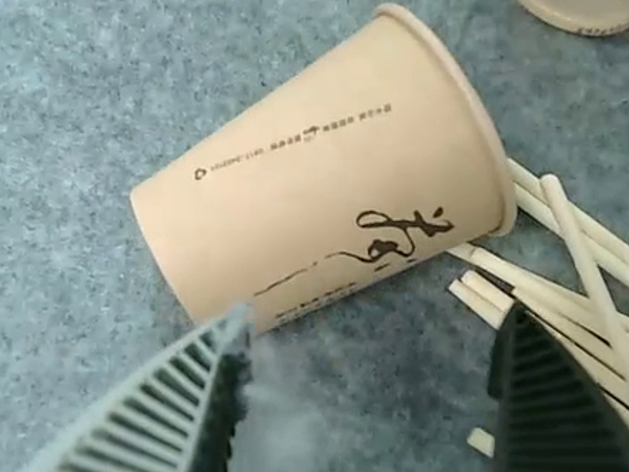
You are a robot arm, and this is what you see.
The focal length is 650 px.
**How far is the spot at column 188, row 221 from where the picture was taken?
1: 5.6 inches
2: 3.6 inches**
1

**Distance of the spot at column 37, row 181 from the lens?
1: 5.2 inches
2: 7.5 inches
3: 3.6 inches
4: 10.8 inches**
2

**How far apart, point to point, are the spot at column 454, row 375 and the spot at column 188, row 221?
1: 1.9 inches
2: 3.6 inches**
2

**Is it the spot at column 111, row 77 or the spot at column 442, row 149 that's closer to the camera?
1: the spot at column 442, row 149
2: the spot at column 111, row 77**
1

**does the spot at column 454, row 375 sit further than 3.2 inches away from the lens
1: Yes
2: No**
1

